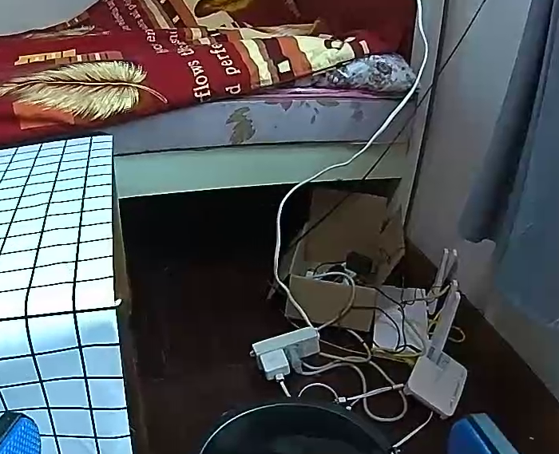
- Distance of pixel [339, 278] from the lens? Reply in plain English.
- The scene depth at pixel [339, 278] is 3 feet.
- Camera-to-pixel [332, 25] range? Reply in plain English.
- The camera's distance to pixel [332, 25] comes out to 4 feet.
- Pixel [247, 252] is how far from the camera? Reply in plain English.
- The range from the camera to pixel [247, 252] is 4 feet.
- Pixel [208, 234] vs pixel [352, 331], which is nearer the lens? Reply in plain English.
- Between pixel [208, 234] and pixel [352, 331], the one closer to the camera is pixel [352, 331].
